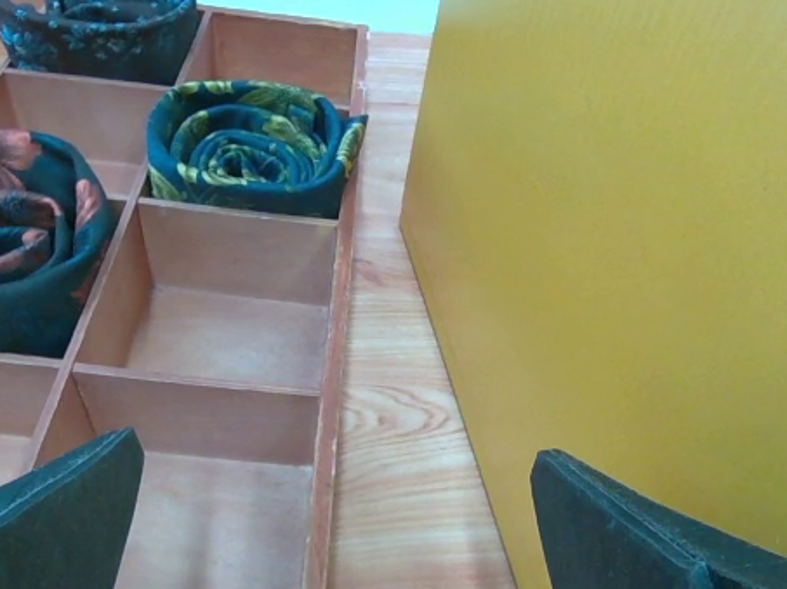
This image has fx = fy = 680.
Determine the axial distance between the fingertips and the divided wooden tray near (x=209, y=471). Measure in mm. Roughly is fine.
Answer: ~49 millimetres
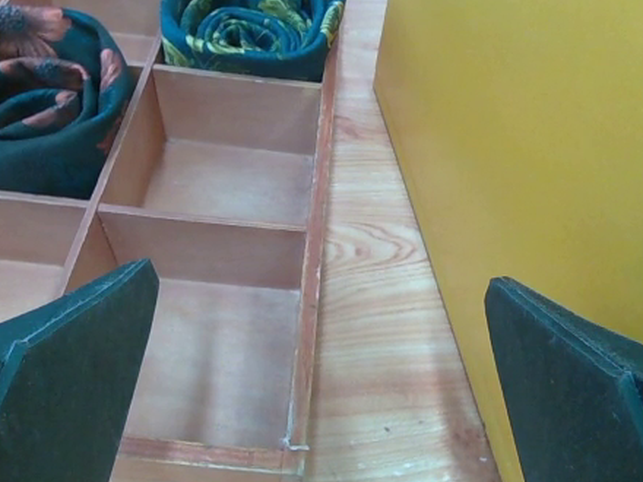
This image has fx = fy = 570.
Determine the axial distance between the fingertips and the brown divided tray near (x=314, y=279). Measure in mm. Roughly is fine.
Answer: ~34 millimetres
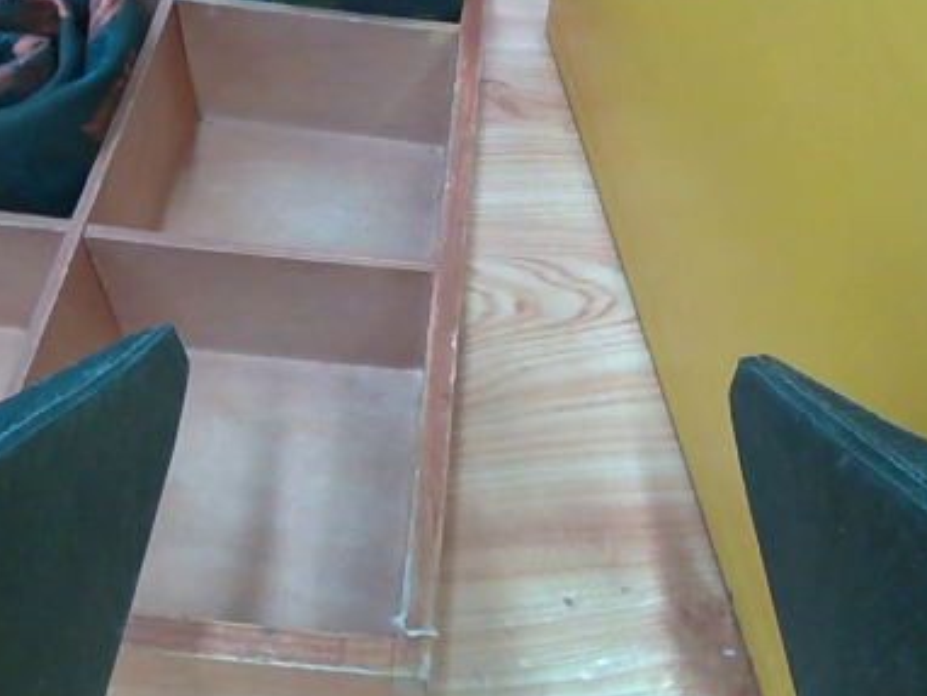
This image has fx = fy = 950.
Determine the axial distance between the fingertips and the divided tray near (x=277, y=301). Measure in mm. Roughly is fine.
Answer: ~55 millimetres
